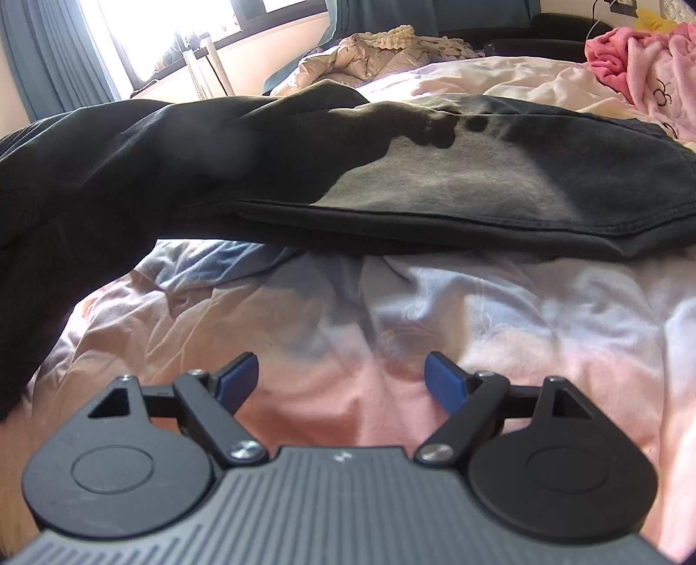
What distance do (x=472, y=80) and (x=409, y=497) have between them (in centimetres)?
56.8

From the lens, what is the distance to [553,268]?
0.170m

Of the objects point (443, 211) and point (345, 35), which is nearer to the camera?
point (443, 211)

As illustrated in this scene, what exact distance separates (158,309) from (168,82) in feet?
5.652

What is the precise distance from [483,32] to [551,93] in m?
1.345

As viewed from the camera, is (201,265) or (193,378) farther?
(201,265)

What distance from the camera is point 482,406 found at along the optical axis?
7.2 centimetres

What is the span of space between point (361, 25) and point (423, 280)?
1549 millimetres

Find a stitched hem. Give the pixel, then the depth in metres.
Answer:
[406, 217], 0.179 metres

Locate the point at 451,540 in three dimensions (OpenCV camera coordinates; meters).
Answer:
(0.016, 0.038, 0.034)

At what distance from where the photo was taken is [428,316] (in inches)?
6.22

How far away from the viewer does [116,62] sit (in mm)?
1215

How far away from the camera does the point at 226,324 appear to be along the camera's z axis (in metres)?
0.203

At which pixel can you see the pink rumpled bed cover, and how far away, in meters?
[348, 330], 0.174 meters

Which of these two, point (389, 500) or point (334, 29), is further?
point (334, 29)

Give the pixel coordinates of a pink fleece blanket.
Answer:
[631, 57]

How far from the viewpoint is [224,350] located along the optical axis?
0.626 ft

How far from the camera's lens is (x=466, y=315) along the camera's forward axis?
153 mm

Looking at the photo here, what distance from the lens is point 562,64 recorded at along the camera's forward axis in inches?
16.43

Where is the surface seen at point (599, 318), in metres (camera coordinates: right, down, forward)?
(0.146, 0.022, 0.139)
